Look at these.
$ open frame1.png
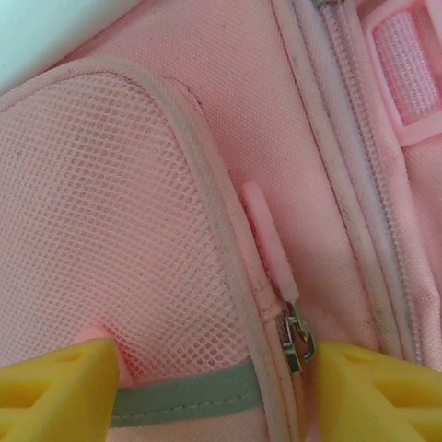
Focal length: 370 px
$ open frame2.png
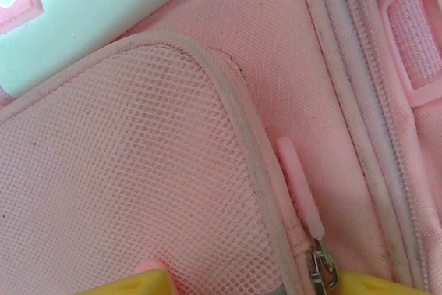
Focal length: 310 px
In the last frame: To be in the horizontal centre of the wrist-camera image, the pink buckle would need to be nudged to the left.
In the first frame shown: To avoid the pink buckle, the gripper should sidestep left.
